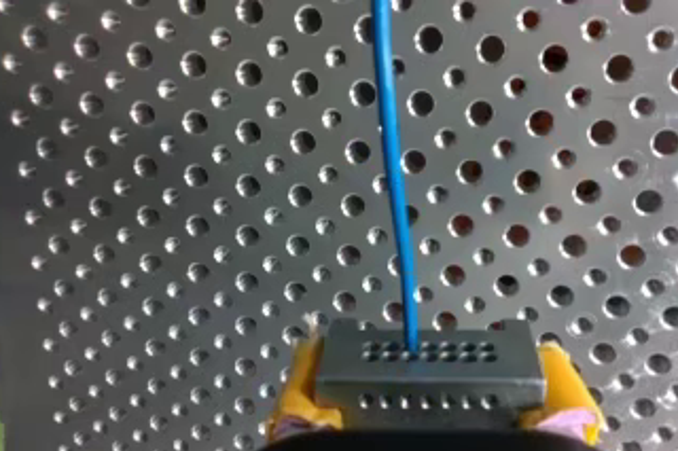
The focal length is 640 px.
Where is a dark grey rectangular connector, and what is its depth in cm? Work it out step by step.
Pixel: (462, 386)
Edge pixels: (318, 373), (541, 373)
Span in pixels = 541 - 318 = 223 px
Actual span ≈ 4.1 cm
Depth = focal length * actual span / span in pixels = 640 * 4.1 / 223 = 11.8 cm
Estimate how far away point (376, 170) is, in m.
0.23
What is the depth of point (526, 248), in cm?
22.8
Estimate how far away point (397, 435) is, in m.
0.08
